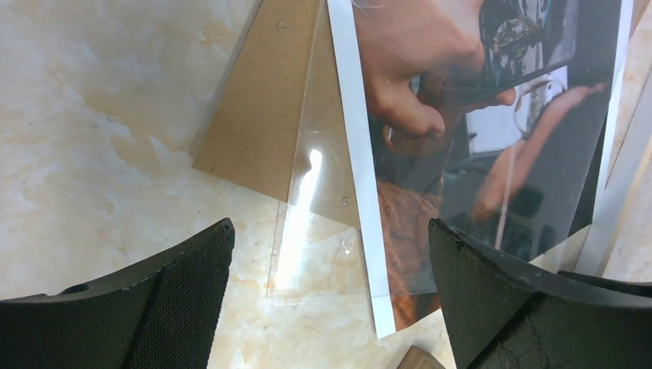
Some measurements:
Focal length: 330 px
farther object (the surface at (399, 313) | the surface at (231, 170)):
surface at (399, 313)
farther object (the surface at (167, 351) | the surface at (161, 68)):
surface at (161, 68)
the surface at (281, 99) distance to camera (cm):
18.5
